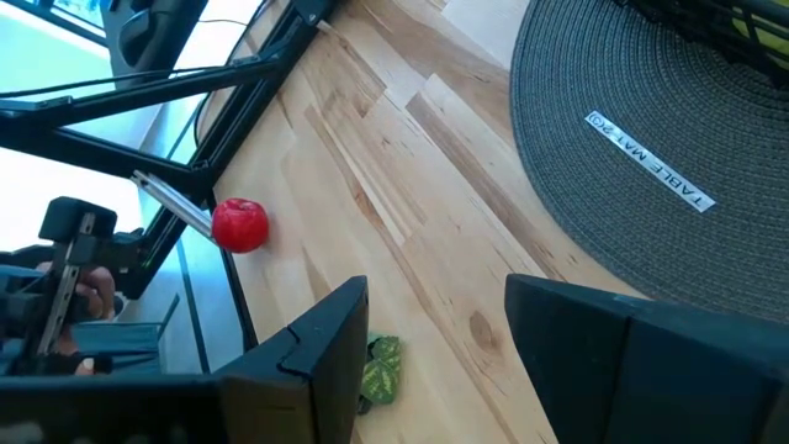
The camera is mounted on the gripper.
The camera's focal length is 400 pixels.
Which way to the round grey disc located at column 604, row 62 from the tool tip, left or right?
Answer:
Right.
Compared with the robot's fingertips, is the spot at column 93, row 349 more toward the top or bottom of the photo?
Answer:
Bottom.
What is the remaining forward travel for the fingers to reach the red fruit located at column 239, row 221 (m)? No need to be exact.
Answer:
0.34 metres.
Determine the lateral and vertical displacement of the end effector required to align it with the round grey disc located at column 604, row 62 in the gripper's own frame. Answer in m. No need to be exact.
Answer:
Right 0.14 metres, up 0.06 metres.
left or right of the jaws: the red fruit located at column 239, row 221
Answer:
Left.
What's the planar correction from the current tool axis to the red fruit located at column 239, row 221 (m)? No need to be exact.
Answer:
Left 0.20 metres, down 0.10 metres.
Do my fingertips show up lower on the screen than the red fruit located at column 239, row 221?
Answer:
Yes.
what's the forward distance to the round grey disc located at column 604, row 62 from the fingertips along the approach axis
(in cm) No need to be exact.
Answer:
21 centimetres.
